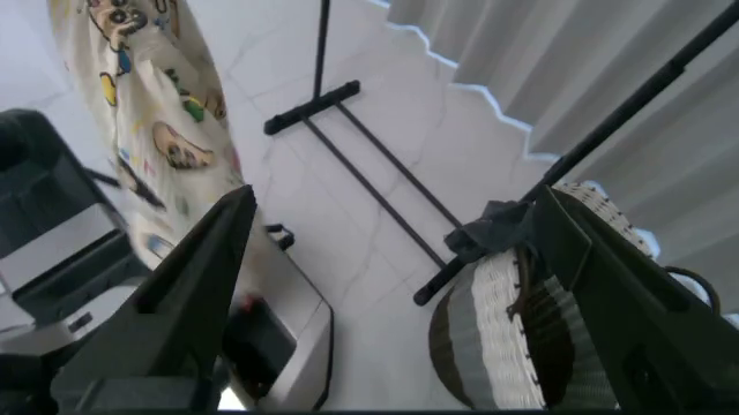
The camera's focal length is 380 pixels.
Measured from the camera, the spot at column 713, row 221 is 42.7 inches away.
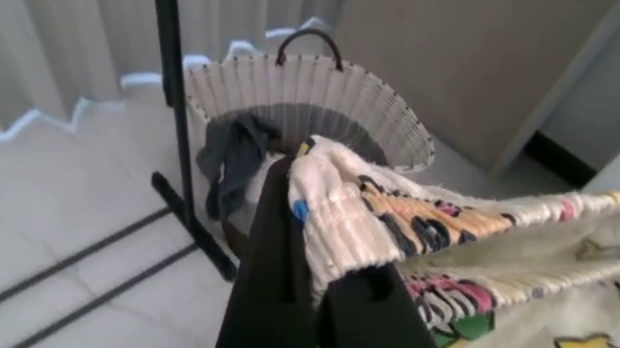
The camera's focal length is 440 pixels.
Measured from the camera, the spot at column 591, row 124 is 53.8 inches away.
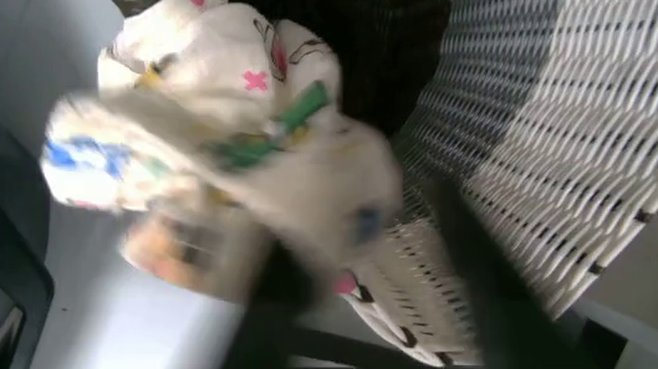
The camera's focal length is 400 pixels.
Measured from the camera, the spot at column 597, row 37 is 11.0 inches away.
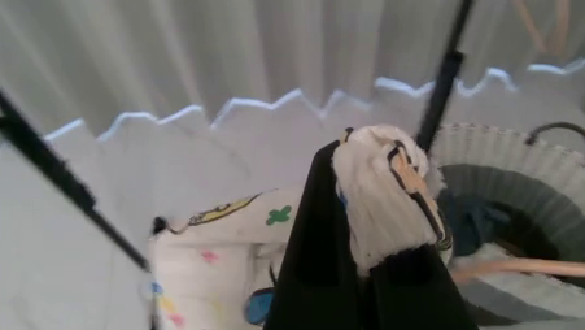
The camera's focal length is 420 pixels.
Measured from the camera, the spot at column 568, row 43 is 59.3 inches away.
